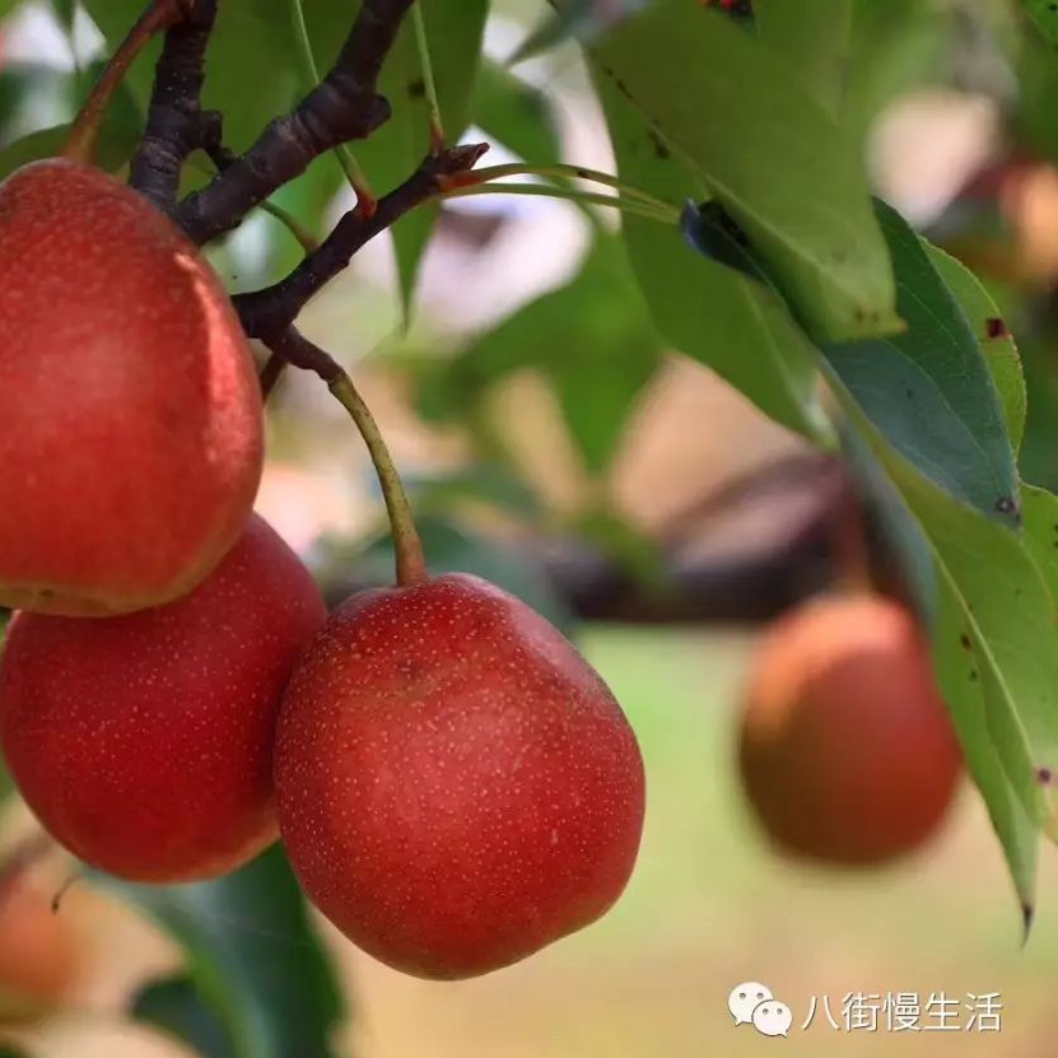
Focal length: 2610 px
Comparing the green leaf at pixel (709, 288) with the red pear at pixel (66, 402), the nearer to the camera is the red pear.
From the viewpoint of this photo, the green pear stem at pixel (386, 483) is 49.2cm away.
Along the camera's viewing axis, the cluster of pears at pixel (218, 614) is 47.8cm out.
Along the camera's viewing axis, the surface at (125, 301) is 41.1cm out.
